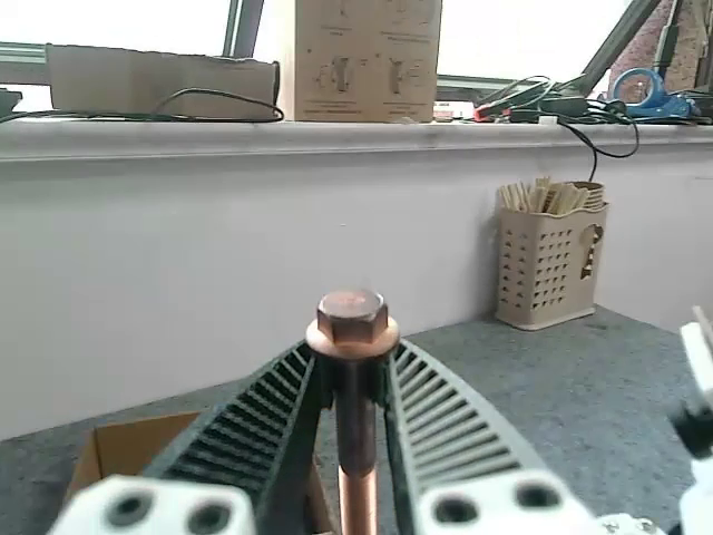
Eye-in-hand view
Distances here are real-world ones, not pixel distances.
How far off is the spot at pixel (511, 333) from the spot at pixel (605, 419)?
19.7 centimetres
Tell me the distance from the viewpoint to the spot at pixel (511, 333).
65.7 centimetres
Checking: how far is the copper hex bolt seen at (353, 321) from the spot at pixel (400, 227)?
49.5 centimetres
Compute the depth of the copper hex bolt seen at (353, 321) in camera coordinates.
11.5 centimetres
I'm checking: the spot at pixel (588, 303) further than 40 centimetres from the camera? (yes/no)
yes
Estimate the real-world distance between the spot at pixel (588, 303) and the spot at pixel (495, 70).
58.3 centimetres
